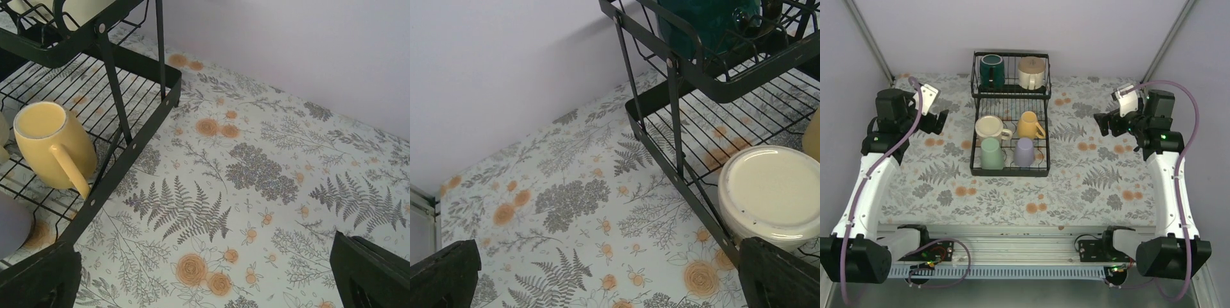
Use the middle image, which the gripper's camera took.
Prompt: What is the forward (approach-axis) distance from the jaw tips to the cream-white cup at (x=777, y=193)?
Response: 15.0 cm

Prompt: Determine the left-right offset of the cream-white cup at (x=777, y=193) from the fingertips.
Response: right 16.3 cm

